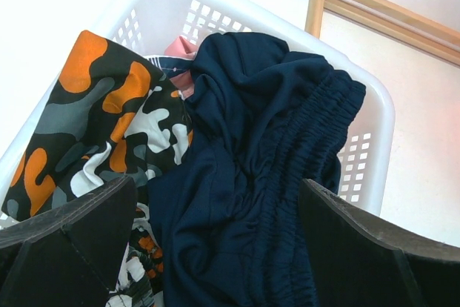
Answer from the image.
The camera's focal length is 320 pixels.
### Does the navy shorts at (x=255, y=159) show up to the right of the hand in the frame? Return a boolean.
True

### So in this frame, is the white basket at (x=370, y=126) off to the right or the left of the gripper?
right

